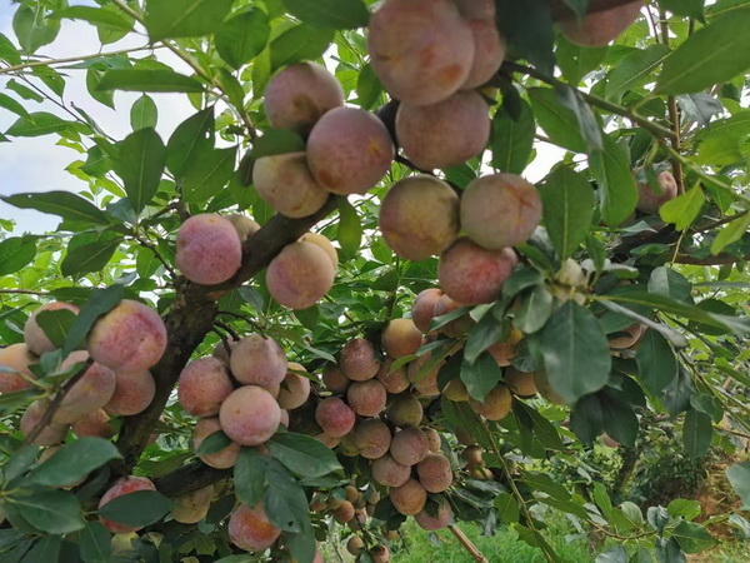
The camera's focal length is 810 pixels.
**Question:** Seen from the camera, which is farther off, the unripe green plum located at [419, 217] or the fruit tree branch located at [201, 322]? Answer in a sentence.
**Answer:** My answer is the fruit tree branch.

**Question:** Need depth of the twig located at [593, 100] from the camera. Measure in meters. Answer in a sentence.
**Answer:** The camera is 0.469 metres from the twig located at [593, 100].

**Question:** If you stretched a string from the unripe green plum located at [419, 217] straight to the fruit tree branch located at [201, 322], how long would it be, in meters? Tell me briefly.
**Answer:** Estimated: 0.202 metres.

